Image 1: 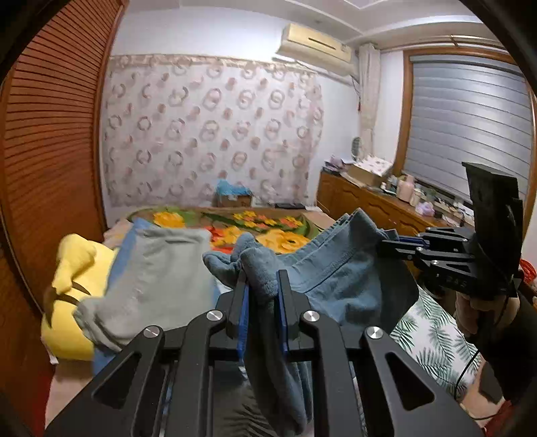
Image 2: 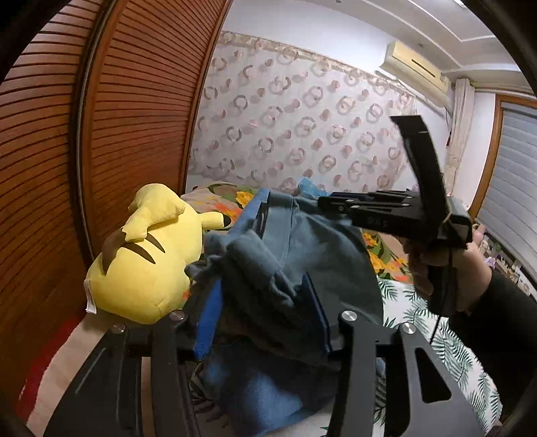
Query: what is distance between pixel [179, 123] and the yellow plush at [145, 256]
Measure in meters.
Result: 0.708 m
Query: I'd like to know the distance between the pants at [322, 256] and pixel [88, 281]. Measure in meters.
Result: 0.411 m
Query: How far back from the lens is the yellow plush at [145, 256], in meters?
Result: 0.340 m
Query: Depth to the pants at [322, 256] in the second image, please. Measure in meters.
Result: 0.196 m
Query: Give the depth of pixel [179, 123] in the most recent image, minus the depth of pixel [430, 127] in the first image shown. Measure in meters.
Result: -0.505 m
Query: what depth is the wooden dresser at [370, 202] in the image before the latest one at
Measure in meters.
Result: 1.649 m
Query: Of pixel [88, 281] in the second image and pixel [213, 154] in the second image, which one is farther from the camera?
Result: pixel [213, 154] in the second image
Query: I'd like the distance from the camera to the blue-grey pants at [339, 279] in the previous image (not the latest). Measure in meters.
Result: 0.166 m
